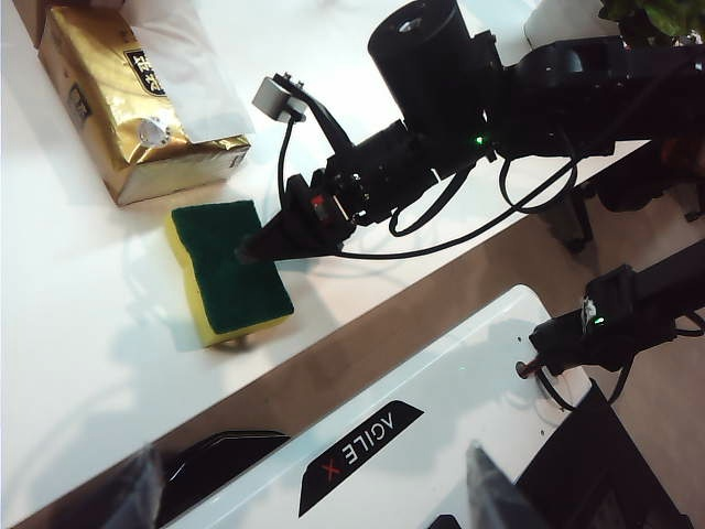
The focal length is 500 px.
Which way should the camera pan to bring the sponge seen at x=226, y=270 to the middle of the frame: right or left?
Left
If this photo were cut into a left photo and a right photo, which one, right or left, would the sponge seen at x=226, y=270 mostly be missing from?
Right
